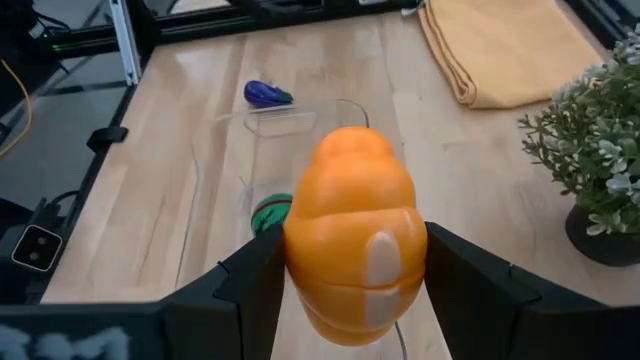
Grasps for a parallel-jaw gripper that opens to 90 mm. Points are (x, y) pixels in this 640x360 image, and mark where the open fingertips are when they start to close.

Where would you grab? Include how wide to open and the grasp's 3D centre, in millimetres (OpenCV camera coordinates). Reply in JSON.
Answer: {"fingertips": [[251, 117], [275, 84]], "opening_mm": 70, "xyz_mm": [-83, -114, 462]}

